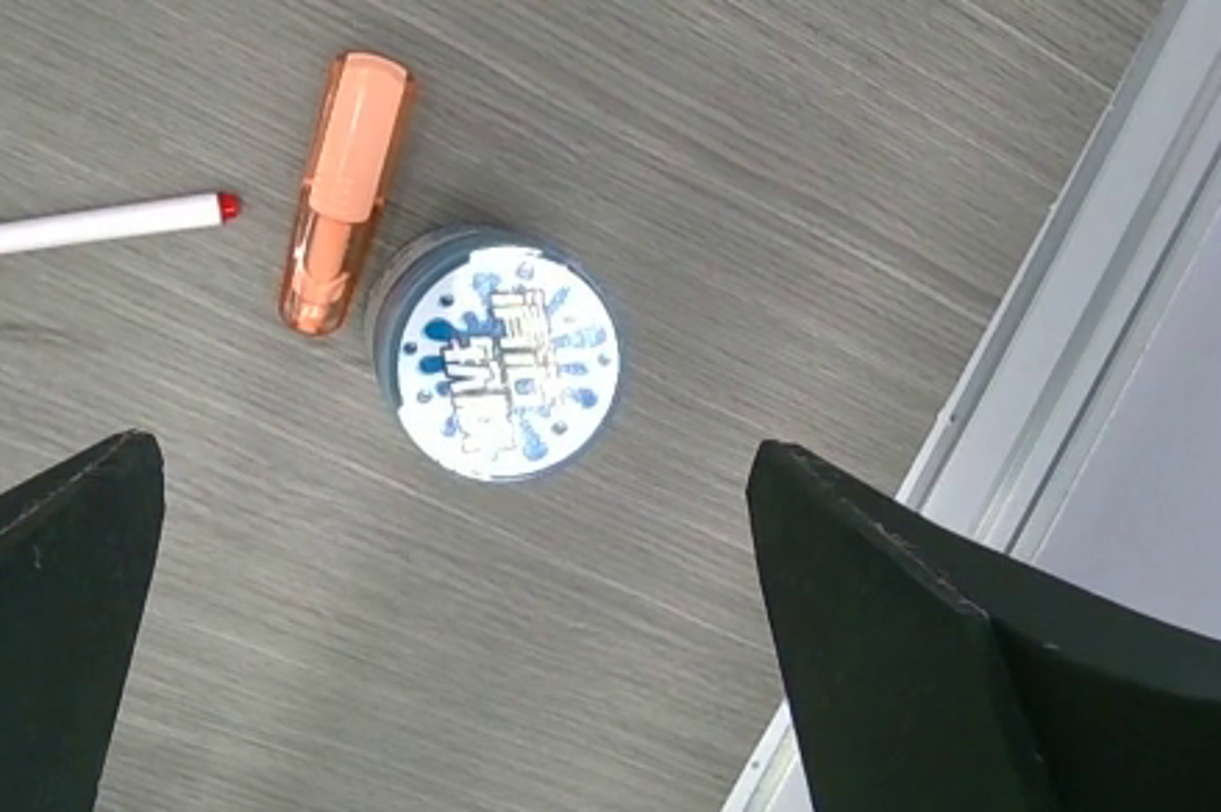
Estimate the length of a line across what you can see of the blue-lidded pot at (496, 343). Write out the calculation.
Physical size: about 6.1 cm
Edge pixels: (393, 410), (596, 289)
Size in pixels = sqrt((596 - 393)^2 + (410 - 289)^2) = 236 px
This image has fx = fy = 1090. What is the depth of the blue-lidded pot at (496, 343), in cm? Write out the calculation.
Depth = focal length * physical size / size in pixels = 1090 * 6.1 / 236 = 28.2 cm
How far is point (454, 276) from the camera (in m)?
0.28
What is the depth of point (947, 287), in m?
0.37
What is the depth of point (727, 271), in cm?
35.9
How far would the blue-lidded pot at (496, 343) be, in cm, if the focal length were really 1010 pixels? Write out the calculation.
Depth = focal length * physical size / size in pixels = 1010 * 6.1 / 236 = 26.1 cm
